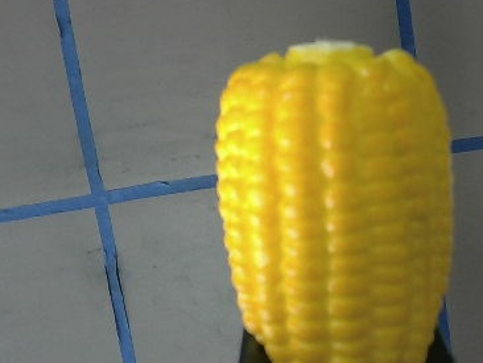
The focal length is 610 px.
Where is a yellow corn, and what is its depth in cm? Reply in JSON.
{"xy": [333, 147], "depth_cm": 11.4}
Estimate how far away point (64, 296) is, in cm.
46.2
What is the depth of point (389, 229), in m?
0.117
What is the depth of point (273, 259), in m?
0.121
